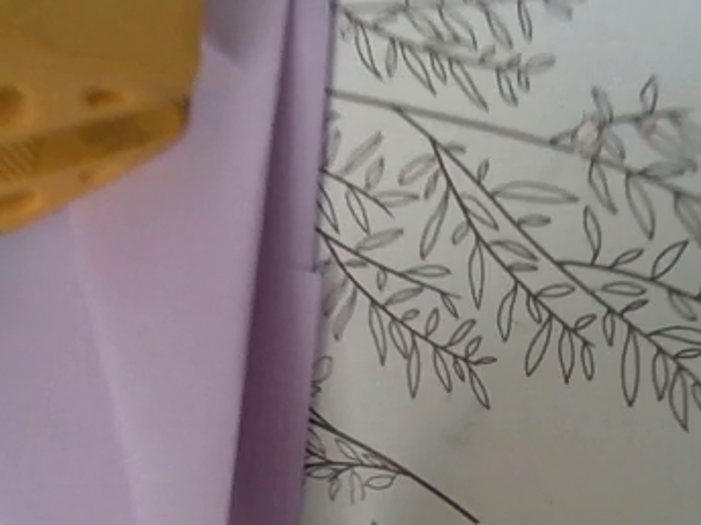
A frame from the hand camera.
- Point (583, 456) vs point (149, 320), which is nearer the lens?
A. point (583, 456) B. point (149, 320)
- A
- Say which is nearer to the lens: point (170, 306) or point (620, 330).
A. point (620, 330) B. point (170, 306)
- A
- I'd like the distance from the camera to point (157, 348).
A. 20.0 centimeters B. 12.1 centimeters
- B
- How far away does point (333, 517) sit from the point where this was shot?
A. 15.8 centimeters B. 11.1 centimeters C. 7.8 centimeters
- B
